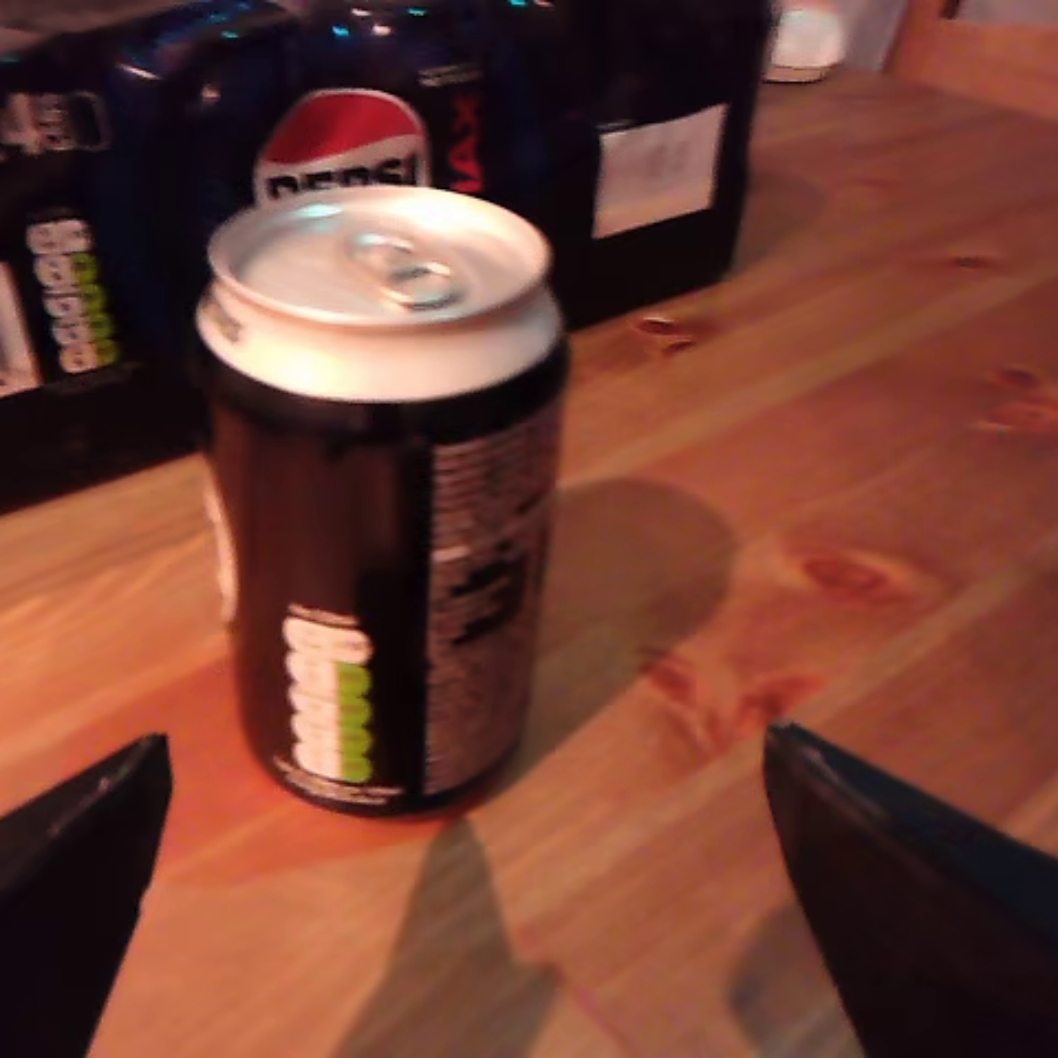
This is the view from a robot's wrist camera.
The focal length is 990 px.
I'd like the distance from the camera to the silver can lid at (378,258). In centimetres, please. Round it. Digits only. 16
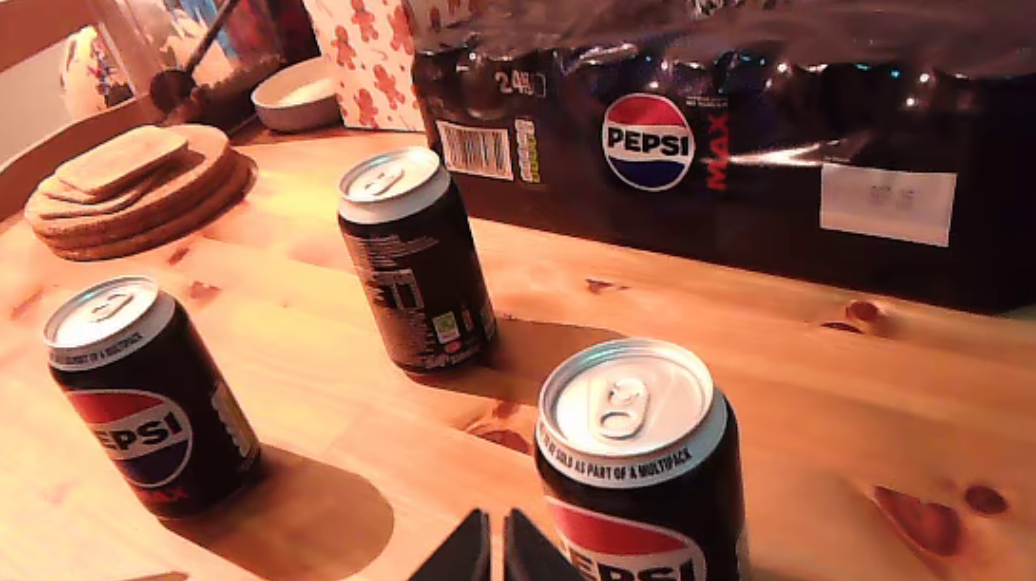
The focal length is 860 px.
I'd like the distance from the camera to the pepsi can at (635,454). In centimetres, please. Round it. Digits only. 25
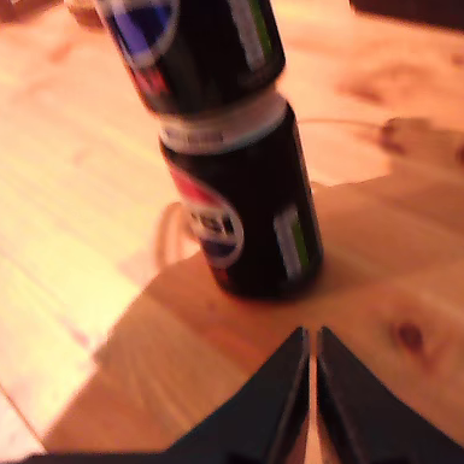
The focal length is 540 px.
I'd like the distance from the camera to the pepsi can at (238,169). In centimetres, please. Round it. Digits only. 24
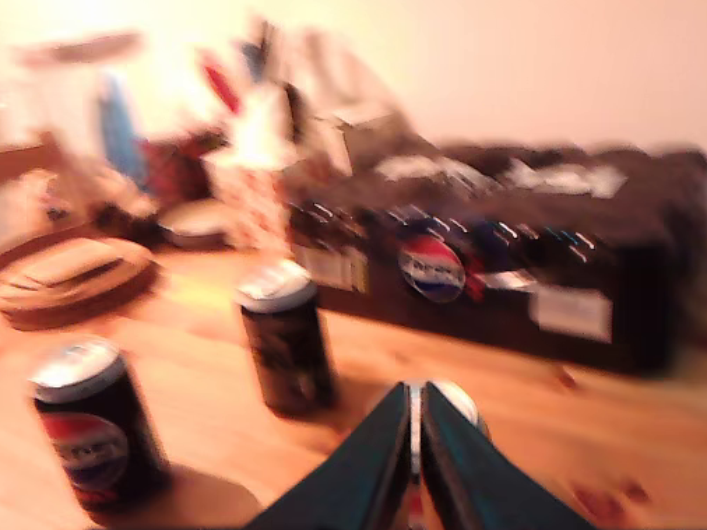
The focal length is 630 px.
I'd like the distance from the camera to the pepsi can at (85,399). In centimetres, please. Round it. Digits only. 41
